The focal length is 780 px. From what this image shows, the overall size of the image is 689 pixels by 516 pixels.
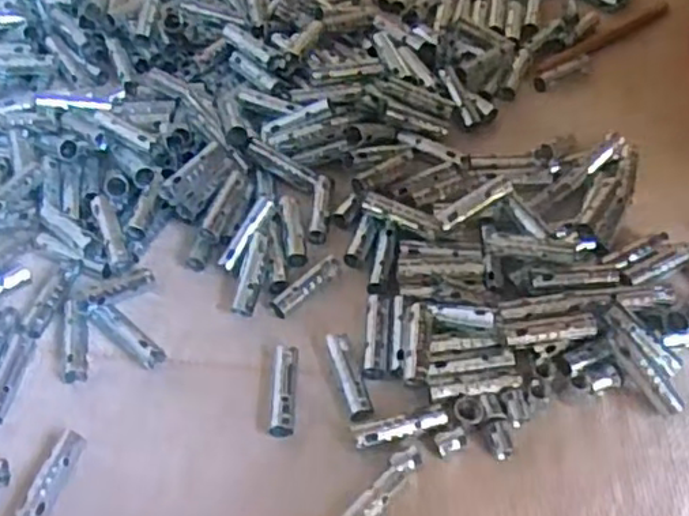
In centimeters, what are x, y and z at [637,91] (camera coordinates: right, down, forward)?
(16.9, -9.6, 45.2)

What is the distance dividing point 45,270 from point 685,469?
290 mm

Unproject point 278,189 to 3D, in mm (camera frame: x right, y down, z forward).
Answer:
(-34, -35, 396)

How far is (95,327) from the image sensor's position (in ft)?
1.106

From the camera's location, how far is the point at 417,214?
1.198 feet

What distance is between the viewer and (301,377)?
32.9 cm

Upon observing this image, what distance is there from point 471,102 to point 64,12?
25.2 cm

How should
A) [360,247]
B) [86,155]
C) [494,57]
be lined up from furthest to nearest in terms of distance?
[494,57] → [86,155] → [360,247]

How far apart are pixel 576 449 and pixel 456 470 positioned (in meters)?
0.050

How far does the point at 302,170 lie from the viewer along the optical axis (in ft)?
1.307

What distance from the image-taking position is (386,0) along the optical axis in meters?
0.508

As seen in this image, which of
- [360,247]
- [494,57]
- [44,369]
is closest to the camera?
[44,369]

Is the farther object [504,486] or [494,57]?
[494,57]

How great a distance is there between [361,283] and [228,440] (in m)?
0.095

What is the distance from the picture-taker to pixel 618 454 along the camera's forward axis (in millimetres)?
309

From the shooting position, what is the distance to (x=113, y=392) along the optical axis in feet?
1.071

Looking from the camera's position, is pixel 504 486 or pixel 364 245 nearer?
pixel 504 486

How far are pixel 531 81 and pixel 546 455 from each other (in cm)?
23.7

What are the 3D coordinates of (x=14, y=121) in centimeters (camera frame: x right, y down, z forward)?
(-17.4, -7.2, 40.6)

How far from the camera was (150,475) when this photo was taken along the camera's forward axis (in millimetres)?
301

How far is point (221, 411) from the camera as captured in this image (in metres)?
0.321

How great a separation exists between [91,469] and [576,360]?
203 mm

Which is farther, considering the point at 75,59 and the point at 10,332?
the point at 75,59
